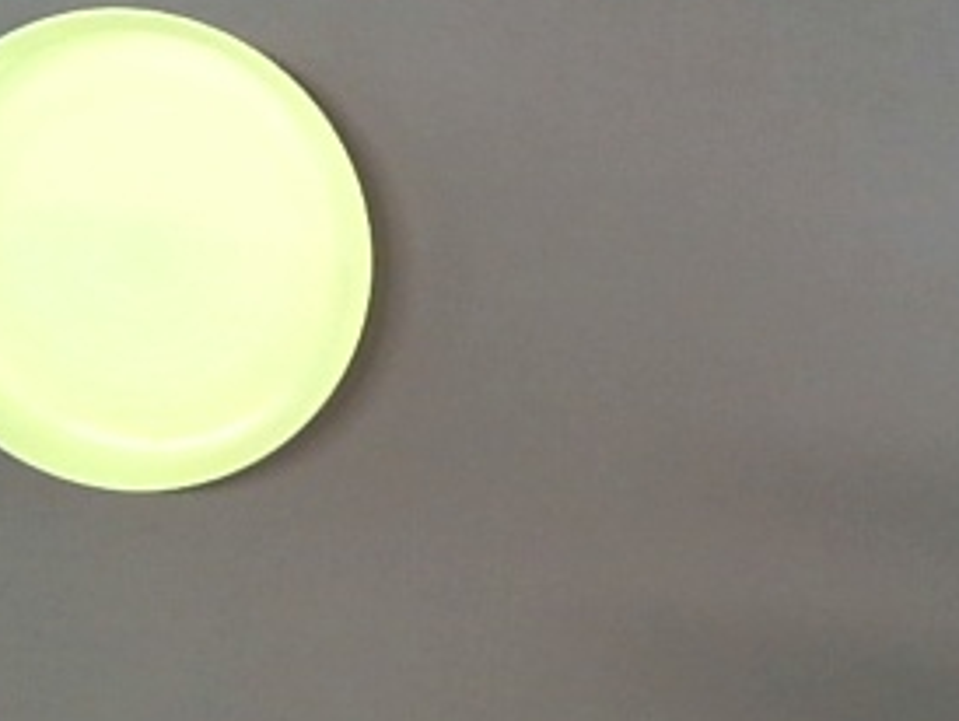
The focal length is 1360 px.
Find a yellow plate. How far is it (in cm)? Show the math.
Position in the image: (127, 201)
Edges: (127, 12), (127, 488)
Size in pixels = 488 - 12 = 476 px
Actual size ≈ 18.2 cm
Distance from the camera = focal length × actual size / size in pixels = 1360 × 18.2 / 476 = 52.0 cm
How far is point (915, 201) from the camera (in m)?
0.52
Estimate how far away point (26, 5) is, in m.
0.51
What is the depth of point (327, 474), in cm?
53.8
